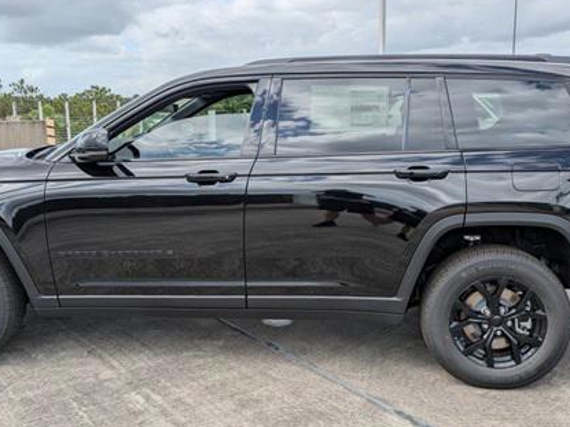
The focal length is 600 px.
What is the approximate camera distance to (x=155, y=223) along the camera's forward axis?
11.1 feet

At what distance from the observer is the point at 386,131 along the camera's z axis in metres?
3.33

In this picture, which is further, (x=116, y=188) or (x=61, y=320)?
(x=61, y=320)

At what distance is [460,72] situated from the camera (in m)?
3.34

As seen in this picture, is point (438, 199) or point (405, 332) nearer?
point (438, 199)

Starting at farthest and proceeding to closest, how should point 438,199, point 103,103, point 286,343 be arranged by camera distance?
point 103,103, point 286,343, point 438,199

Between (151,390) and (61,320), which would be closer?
(151,390)

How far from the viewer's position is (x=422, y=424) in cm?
298

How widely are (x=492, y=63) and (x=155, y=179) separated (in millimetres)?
1999

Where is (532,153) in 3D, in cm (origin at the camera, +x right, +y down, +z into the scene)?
(132, -32, 322)

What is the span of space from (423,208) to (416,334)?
1265mm

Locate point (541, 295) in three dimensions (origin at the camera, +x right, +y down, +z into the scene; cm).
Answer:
(135, 43, 323)

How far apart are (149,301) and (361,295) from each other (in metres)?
1.22

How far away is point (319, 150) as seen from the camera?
3.33 meters

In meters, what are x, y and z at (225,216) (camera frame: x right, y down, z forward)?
(-0.33, 0.01, 3.33)

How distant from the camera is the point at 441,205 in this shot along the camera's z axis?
320 centimetres

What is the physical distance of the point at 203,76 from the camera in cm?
348

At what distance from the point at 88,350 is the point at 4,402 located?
2.25ft

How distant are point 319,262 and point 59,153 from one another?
1639 mm

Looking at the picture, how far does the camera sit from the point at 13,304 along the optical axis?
3.54m

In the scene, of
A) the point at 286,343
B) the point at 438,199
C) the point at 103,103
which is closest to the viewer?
the point at 438,199

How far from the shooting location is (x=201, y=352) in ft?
12.4

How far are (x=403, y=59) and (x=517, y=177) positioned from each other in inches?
35.9
